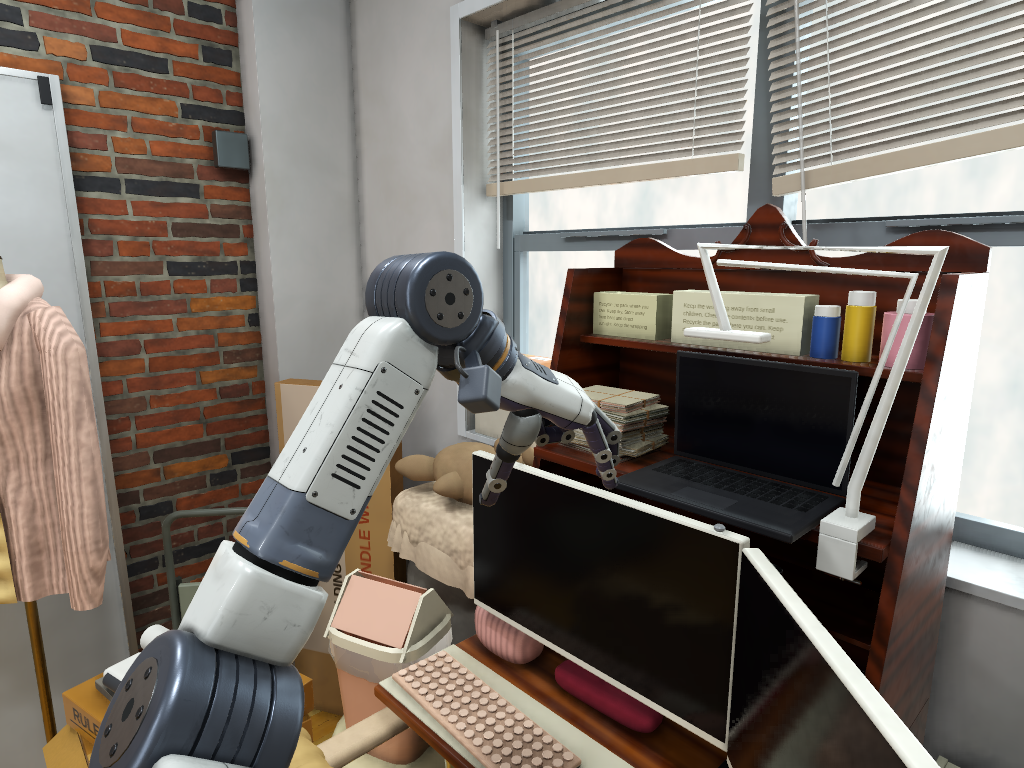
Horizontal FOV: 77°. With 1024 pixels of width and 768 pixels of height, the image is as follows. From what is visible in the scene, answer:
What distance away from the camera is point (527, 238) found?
190.1cm

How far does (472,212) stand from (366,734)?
134.8 centimetres

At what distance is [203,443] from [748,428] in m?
1.758

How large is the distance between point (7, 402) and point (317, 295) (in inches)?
39.88

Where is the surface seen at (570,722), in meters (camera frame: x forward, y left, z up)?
(1.049, -0.095, -0.551)

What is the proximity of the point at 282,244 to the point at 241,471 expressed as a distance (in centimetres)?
79.0

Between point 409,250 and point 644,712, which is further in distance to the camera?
point 409,250

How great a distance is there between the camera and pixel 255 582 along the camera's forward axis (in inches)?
15.82

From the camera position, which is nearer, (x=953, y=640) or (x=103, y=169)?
(x=953, y=640)

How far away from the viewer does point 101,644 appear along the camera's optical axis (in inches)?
74.76

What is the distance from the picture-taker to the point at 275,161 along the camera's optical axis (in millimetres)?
2041

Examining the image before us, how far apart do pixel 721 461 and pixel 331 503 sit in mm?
872

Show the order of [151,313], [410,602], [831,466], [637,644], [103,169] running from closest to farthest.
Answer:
[637,644] < [831,466] < [410,602] < [103,169] < [151,313]

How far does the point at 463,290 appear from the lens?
1.560 ft

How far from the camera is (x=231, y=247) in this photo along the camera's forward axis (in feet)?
6.895

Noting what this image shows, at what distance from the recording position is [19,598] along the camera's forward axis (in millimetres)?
1387

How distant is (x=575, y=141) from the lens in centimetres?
164.1

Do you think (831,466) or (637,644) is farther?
(831,466)

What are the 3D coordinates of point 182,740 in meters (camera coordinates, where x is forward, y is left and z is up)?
(0.354, 0.181, -0.196)

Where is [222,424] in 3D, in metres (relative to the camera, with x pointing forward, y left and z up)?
(2.159, 0.969, -0.136)

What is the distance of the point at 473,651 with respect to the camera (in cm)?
123.9

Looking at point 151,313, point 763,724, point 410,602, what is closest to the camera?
point 763,724

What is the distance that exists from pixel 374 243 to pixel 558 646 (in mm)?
1581
